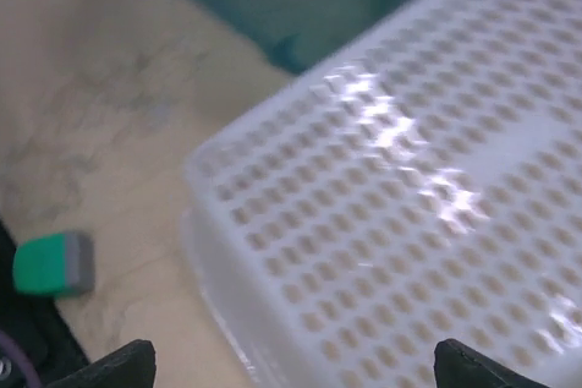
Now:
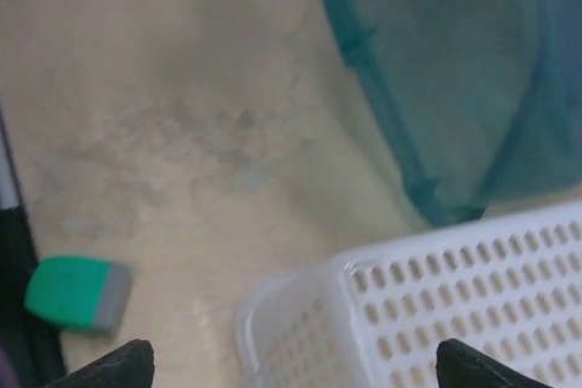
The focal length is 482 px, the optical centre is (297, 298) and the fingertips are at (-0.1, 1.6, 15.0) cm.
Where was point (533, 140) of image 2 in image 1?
out of view
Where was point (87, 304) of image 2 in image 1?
[58, 271]
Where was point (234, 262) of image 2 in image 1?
[164, 192]
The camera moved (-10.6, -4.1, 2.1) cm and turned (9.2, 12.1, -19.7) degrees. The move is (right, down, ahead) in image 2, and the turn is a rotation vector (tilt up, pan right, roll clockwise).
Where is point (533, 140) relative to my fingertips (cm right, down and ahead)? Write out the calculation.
Match in image 1: out of view, so can't triangulate
Estimated depth: about 25.2 cm
Right of the camera: about 12.5 cm
Down from the camera: about -8.4 cm
From the fingertips = (right, down, depth) - fingertips = (12.5, -8.4, 25.2) - (-0.1, 1.6, 15.0) = (12.6, -10.0, 10.2) cm
Between the fingers? no
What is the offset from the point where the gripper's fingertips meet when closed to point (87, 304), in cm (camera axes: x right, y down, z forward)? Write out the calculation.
Match in image 1: (58, 271)
Lens distortion: small
Without the rotation = (58, 271) rotated by (-9.2, -12.1, 19.7) degrees = (-67, 241)
Disparity in x = -67 - 87 = -154 px
Pixels from centre = -67 - 297 = -364 px
Depth = (focal length * move right - pixels from centre * move ahead) / disparity = (482 * (-10.6) - (-364) * 2.1) / (-154) = (-5109.2 - (-764.4)) / (-154) = -4344.8 / (-154) = 28.2 cm
Right of the camera = (x - centre x) * depth / focal length = (87 - 297) * 28.2 / 482 = -12.3 cm
Down from the camera = (y - centre y) * depth / focal length = (304 - 298) * 28.2 / 482 = 0.4 cm
From the fingertips = (right, down, depth) - fingertips = (-12.3, 0.4, 28.2) - (-0.1, 1.6, 15.0) = (-12.2, -1.2, 13.2) cm
Between the fingers? no
